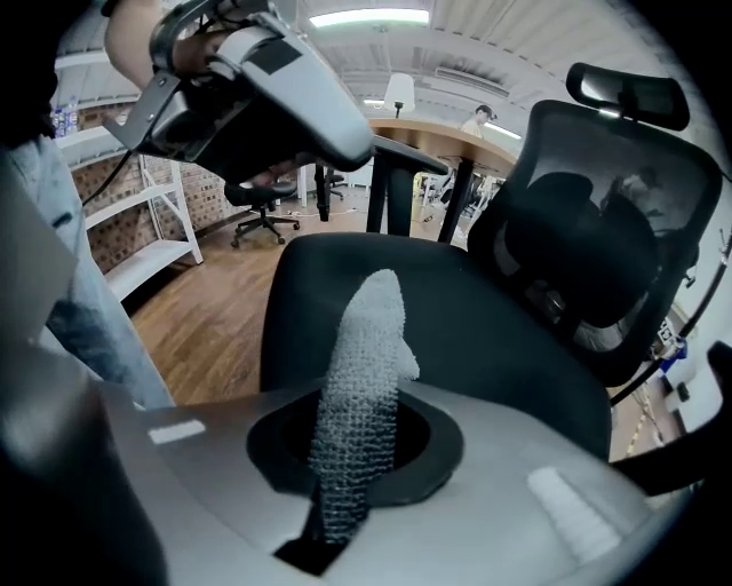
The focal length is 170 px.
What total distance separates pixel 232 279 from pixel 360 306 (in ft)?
3.767

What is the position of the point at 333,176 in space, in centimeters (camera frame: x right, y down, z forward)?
(-58.0, -220.4, 299.1)

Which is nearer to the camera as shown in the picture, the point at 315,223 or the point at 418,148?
the point at 418,148

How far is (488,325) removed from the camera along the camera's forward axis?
18.8 cm

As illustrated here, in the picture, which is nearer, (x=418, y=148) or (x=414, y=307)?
(x=414, y=307)

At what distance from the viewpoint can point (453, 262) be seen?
1.030 ft

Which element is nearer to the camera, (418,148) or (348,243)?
(348,243)

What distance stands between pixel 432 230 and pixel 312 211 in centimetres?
168.8

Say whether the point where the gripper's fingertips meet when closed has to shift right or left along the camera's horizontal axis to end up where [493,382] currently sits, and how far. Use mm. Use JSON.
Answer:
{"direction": "right", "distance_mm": 129}

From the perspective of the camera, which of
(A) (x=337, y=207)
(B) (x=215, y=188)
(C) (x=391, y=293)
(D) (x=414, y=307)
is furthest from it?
(A) (x=337, y=207)

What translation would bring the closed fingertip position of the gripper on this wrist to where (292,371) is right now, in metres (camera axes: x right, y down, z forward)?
(-0.048, 0.011, 0.015)

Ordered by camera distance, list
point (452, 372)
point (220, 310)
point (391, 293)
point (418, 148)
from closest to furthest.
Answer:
point (391, 293) < point (452, 372) < point (418, 148) < point (220, 310)

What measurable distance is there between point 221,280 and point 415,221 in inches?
98.04

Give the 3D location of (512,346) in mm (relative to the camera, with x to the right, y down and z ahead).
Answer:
(181, 68, 164)

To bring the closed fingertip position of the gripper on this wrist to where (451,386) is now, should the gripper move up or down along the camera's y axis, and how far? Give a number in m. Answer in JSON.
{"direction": "down", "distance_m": 0.028}

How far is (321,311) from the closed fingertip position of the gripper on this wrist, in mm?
73

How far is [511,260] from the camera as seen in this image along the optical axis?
12.65 inches

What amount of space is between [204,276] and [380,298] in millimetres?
1340

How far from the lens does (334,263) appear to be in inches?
8.84

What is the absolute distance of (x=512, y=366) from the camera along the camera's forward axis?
0.459ft

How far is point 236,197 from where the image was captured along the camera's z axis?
108.6 cm

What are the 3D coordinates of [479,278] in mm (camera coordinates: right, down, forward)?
(221, -21, 290)

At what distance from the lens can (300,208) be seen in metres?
2.306

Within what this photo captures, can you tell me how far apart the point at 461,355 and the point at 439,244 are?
0.298 metres

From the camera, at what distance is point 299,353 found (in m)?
0.132

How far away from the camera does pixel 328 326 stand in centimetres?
15.3
